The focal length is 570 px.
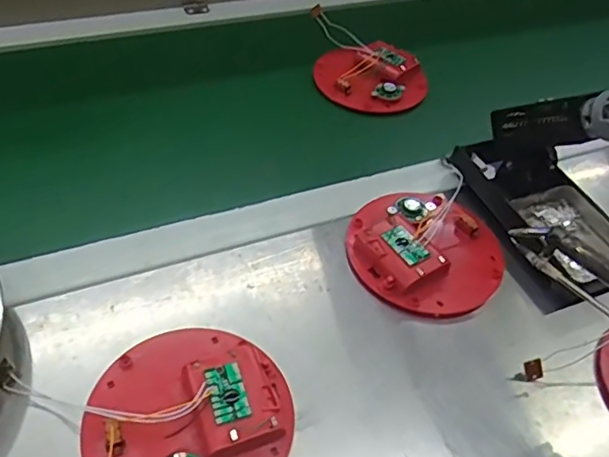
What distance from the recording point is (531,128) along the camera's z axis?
1.523 feet

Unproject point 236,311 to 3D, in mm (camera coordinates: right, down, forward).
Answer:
(-48, 59, 405)

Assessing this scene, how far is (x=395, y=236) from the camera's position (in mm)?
440

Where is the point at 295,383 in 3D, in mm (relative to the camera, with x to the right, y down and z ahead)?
(-6, 100, 371)

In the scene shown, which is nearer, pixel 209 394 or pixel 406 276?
pixel 209 394

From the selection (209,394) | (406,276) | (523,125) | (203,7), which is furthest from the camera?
(203,7)

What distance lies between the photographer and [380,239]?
436mm

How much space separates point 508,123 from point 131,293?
33.4 cm

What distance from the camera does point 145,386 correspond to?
0.355m

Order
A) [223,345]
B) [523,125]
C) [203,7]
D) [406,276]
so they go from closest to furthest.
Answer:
[223,345] → [406,276] → [523,125] → [203,7]

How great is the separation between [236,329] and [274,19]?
0.452m

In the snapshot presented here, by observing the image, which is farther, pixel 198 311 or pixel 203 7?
pixel 203 7

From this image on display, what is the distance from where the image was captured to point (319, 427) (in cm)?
35.6

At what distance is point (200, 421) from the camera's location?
13.08 inches

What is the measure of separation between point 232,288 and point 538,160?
279mm

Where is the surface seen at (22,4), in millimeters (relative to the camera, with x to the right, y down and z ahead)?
(-397, -316, 808)

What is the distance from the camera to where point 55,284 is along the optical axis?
0.411 metres

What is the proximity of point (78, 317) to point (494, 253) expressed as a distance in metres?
0.317

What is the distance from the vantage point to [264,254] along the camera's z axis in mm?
445

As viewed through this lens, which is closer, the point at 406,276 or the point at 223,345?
the point at 223,345

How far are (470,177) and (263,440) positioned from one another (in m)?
0.298

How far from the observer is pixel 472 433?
0.359 meters

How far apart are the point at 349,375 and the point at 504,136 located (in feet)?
0.839
